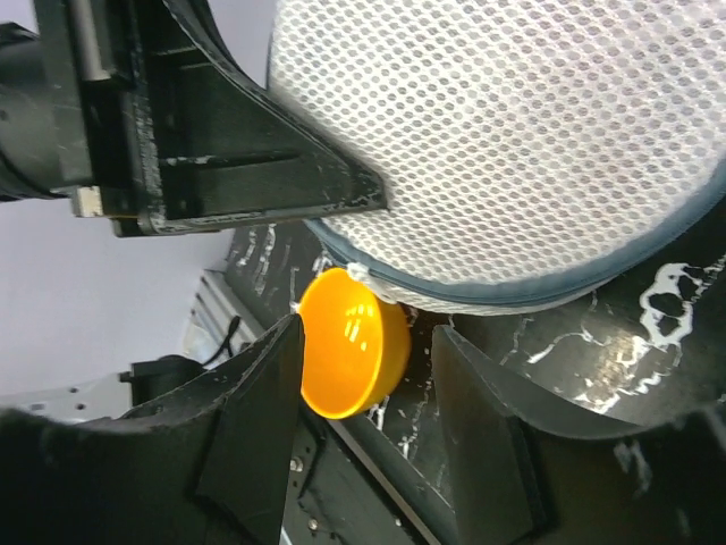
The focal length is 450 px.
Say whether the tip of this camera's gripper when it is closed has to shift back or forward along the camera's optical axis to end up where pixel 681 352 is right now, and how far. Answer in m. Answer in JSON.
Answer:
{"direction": "forward", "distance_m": 0.065}

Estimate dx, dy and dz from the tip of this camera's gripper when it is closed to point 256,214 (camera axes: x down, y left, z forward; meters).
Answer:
(-0.042, 0.038, 0.010)

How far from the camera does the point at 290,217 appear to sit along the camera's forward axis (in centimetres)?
16.2

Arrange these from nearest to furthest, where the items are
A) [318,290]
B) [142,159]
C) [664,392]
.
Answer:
[142,159] < [664,392] < [318,290]

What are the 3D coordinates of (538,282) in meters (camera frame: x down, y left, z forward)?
(0.002, -0.059, 0.153)

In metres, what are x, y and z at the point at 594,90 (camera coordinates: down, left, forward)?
(-0.056, -0.068, 0.131)

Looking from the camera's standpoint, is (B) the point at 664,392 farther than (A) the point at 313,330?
No

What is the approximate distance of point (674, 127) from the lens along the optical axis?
12.9cm

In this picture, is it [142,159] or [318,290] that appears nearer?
[142,159]

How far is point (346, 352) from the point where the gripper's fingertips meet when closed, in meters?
0.220

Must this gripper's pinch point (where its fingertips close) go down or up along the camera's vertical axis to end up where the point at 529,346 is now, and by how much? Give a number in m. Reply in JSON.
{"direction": "down", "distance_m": 0.024}

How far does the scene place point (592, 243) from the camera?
0.479 feet

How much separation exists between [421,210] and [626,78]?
0.073 meters

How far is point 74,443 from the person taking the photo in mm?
42

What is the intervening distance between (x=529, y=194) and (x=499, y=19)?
5.4 cm

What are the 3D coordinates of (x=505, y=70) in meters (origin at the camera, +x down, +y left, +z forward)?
(-0.064, -0.043, 0.137)

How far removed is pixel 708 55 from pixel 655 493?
0.136m

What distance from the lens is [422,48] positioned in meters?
0.143

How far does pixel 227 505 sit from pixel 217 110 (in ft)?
0.425

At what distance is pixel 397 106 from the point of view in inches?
5.95

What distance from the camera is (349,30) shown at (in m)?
0.148

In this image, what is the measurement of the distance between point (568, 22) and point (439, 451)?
0.896ft

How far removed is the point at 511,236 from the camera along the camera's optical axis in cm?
15.2

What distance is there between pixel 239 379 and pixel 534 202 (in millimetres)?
108

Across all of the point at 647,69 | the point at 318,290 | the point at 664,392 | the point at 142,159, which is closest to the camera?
the point at 647,69

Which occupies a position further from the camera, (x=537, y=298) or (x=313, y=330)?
(x=313, y=330)

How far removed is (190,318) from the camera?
730 mm
